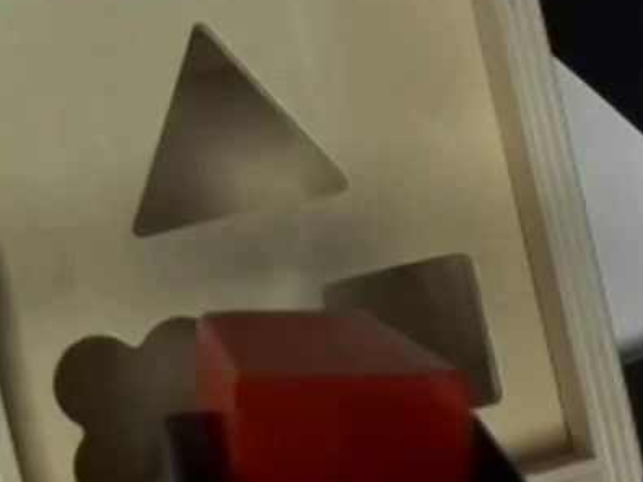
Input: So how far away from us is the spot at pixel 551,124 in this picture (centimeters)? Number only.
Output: 27.2
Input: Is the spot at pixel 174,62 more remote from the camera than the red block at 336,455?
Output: Yep
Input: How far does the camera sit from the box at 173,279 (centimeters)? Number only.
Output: 25.4
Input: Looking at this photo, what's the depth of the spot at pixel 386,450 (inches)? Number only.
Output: 5.8
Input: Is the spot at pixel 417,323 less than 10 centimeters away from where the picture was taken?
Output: Nope
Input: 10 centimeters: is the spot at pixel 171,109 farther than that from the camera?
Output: Yep
